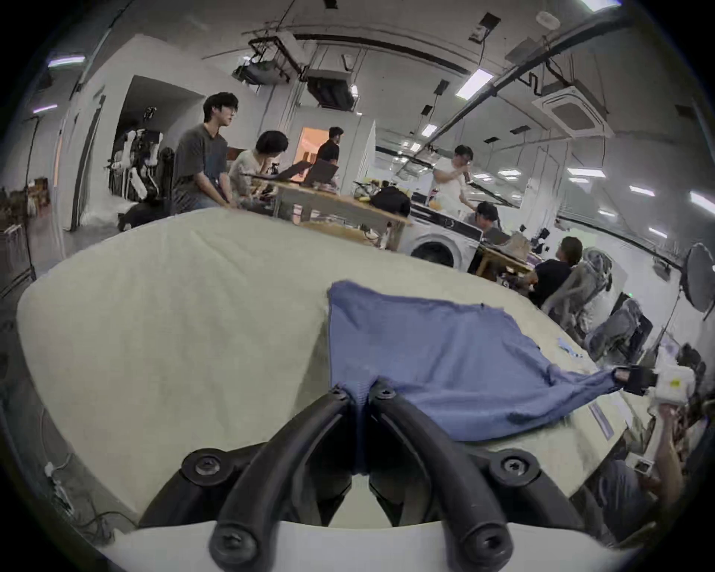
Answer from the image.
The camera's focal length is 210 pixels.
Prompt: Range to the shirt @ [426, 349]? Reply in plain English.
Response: 32.1 centimetres or so.

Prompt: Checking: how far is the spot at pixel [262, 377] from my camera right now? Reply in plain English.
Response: Roughly 23.4 centimetres from the viewpoint.

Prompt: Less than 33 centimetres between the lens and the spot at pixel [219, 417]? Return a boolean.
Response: True

